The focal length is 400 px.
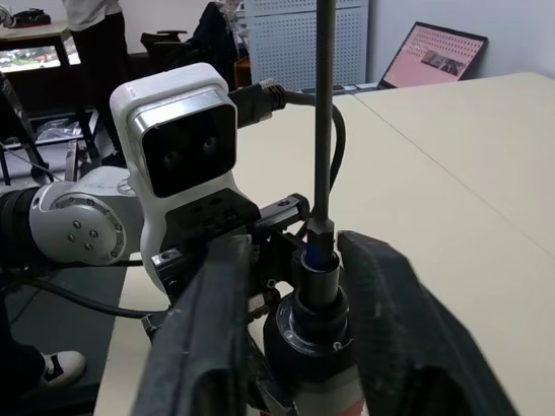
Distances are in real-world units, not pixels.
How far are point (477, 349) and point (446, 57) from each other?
1230mm

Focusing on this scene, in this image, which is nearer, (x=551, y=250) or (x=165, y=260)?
(x=165, y=260)

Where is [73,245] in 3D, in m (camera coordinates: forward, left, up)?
(0.254, 0.134, -0.024)

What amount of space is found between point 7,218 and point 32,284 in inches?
2.08

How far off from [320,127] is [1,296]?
0.331 metres

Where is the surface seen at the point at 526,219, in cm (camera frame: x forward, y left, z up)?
(41.9, -25.3, -1.2)

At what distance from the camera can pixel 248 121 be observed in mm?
182

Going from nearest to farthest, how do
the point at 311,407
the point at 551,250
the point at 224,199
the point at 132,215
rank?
1. the point at 311,407
2. the point at 224,199
3. the point at 132,215
4. the point at 551,250

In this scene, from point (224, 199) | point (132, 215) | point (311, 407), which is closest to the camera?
point (311, 407)

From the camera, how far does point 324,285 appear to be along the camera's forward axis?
12.0cm

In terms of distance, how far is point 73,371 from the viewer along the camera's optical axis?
105.4 centimetres

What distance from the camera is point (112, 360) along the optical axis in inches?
11.60

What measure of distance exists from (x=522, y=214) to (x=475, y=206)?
0.044 meters

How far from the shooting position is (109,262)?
26.4 centimetres

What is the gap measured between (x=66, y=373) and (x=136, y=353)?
0.928 m

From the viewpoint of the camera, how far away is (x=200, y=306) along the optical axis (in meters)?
0.068

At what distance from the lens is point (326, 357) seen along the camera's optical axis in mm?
129

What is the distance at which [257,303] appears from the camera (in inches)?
7.21

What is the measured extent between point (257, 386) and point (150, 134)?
97 millimetres

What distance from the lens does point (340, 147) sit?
22.1 centimetres

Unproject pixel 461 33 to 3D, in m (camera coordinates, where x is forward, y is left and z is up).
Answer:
(1.092, -0.491, 0.466)

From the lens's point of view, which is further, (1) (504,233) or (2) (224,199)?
(1) (504,233)

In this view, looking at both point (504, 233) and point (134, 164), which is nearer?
point (134, 164)
